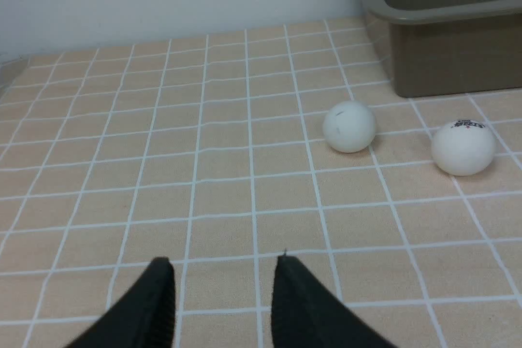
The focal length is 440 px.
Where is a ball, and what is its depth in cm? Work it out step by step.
Pixel: (462, 141)
Endpoints: (463, 119), (463, 175)
Span in the image = 175 − 119 = 56 px
Actual span ≈ 3.8 cm
Distance = focal length × actual span / span in the image = 440 × 3.8 / 56 = 29.9 cm
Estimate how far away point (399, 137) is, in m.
0.354
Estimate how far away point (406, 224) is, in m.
0.289
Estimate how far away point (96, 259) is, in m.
0.304
